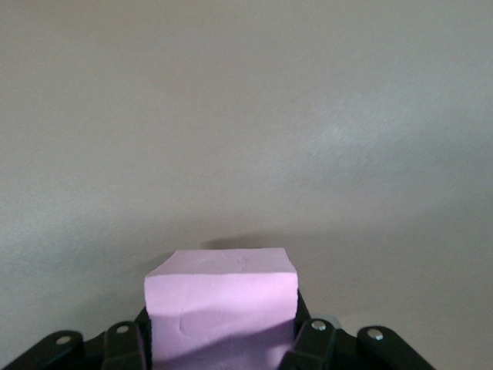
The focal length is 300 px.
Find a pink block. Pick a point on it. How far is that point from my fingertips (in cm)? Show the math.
Where the fingertips would meet: pixel (228, 294), depth ≈ 16.4 cm
Pink block: pixel (221, 306), depth ≈ 11.7 cm
Ahead = object depth - fingertip depth = 11.7 - 16.4 = -4.7 cm
Right of the fingertips ≈ 0.0 cm
Down from the fingertips ≈ -1.2 cm
Total distance = √(ahead² + right² + down²) = √((-4.7)² + 0.0² + (-1.2)²) = 4.9 cm
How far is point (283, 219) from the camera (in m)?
0.200
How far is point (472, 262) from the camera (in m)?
0.206
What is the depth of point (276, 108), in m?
0.203
